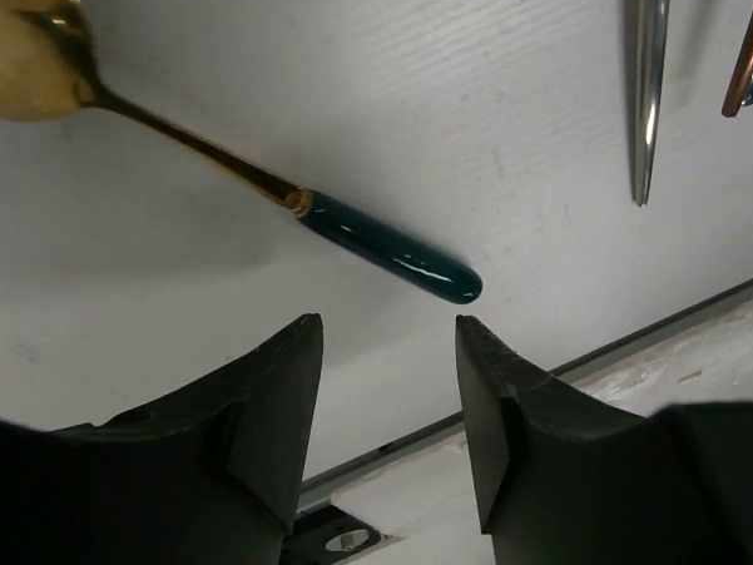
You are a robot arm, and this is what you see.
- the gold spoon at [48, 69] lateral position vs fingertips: Left 6.8 cm.
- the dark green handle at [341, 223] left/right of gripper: Left.
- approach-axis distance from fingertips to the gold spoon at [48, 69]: 1.5 cm.
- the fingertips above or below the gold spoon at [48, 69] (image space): Below.
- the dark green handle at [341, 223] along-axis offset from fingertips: 2.5 cm.
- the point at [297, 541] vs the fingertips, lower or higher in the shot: Lower.
